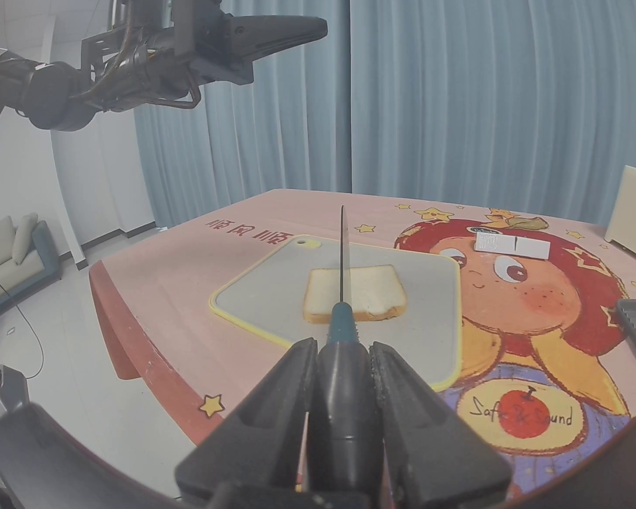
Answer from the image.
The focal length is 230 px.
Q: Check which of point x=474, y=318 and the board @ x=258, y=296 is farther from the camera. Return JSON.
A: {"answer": "board @ x=258, y=296"}
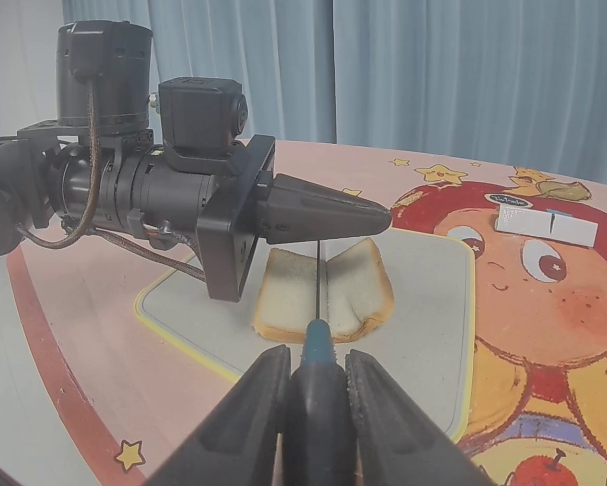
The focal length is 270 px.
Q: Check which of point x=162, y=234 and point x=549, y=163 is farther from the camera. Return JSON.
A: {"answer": "point x=549, y=163"}
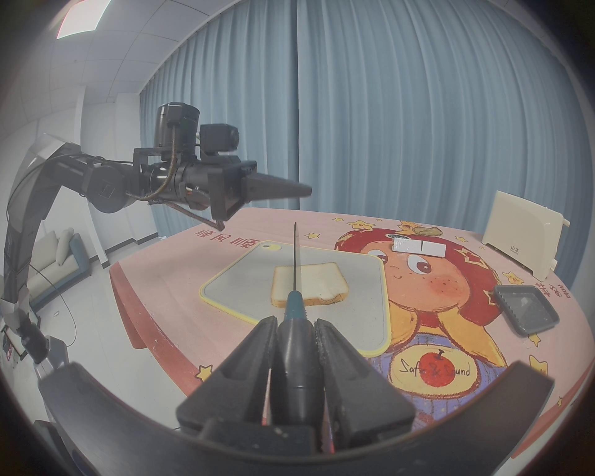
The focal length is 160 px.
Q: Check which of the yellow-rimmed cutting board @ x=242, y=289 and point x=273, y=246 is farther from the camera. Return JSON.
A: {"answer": "point x=273, y=246"}
